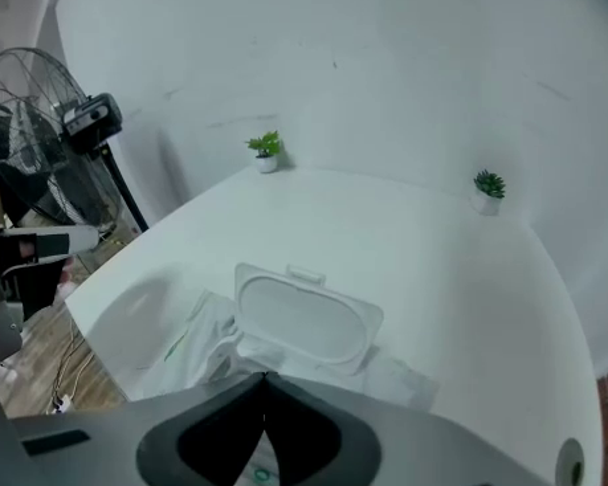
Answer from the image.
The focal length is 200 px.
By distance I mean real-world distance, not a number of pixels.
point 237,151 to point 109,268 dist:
0.493 metres
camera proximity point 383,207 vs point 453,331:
Point 453,331
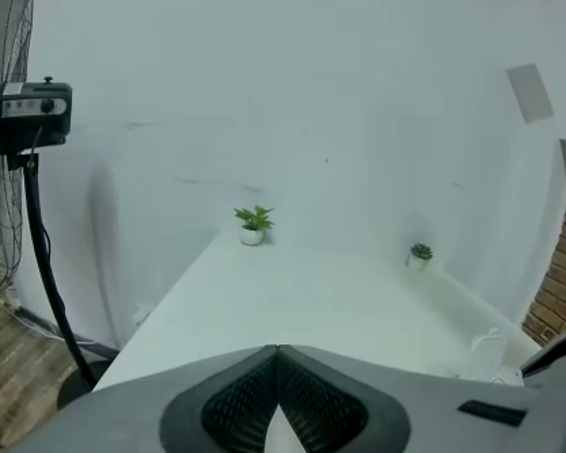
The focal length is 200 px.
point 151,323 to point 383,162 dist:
0.636 metres
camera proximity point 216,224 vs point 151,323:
Point 151,323
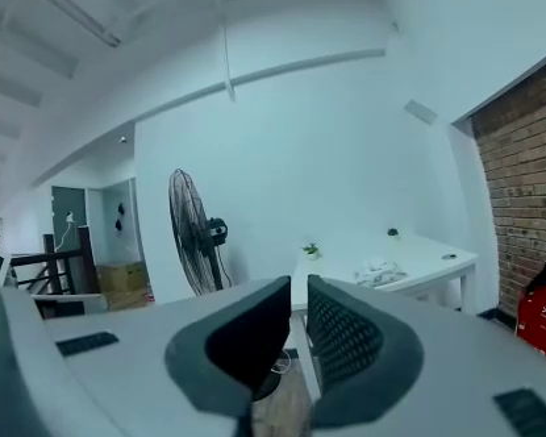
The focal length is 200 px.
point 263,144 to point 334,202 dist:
0.601 metres
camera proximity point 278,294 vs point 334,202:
Point 278,294
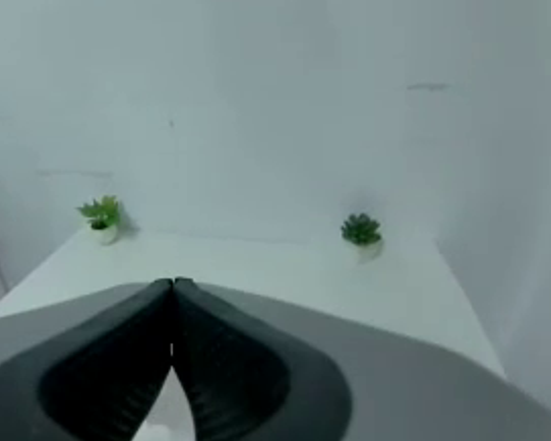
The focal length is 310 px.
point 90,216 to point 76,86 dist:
0.285 metres
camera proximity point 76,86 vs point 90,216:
Point 76,86
